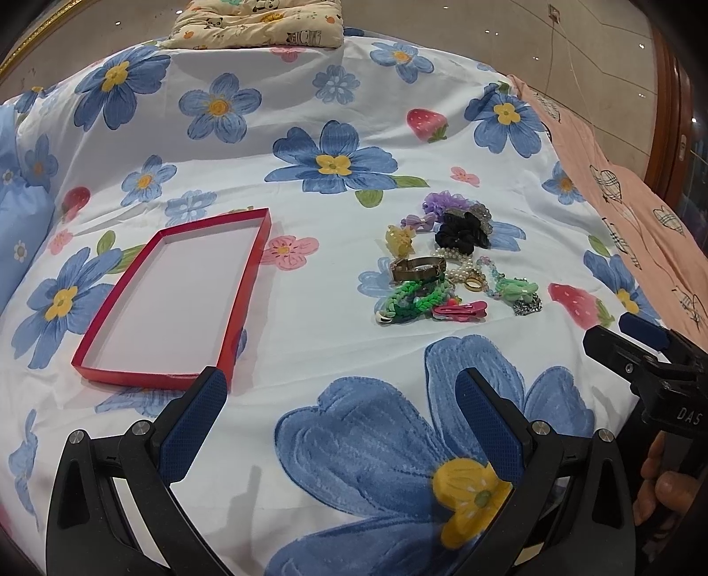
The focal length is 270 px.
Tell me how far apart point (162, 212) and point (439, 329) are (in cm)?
52.1

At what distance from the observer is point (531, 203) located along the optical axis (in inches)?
20.37

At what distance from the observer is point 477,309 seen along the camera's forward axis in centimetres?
24.9

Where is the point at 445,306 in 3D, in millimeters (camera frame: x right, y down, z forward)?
(107, 15, 264)

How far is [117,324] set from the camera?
0.861 feet

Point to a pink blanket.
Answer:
(642, 191)

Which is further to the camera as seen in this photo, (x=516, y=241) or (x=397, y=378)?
(x=516, y=241)

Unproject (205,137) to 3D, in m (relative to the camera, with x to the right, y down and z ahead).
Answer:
(-0.294, -0.332, 0.468)

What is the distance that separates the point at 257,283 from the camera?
30.6 centimetres

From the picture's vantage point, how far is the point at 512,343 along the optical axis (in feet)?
0.720

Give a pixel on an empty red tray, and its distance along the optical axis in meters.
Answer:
[173, 292], 0.302 meters

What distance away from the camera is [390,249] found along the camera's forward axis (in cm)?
34.4

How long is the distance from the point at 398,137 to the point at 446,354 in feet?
1.887

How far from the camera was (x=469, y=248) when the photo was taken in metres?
0.322

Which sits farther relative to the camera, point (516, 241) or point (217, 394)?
point (516, 241)

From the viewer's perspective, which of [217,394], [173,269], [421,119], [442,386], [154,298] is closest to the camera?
[217,394]

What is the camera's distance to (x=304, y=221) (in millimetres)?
396

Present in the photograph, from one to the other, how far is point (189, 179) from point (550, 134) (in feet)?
2.985

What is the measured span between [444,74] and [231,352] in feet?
2.660
